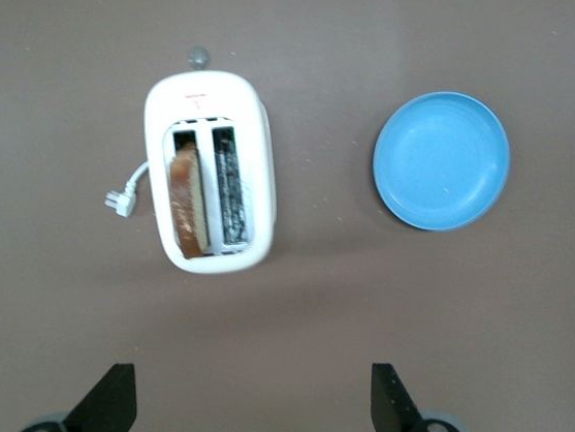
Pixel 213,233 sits 17.7 in from the camera.
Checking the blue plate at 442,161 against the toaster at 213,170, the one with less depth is the toaster.
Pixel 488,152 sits 23.4 in from the camera.
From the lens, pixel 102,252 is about 23.9 in away.
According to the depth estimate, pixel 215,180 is 17.4 in from the camera.
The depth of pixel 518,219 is 24.7 in.
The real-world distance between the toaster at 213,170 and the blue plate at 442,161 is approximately 13.9 in.
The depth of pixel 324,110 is 23.2 in.
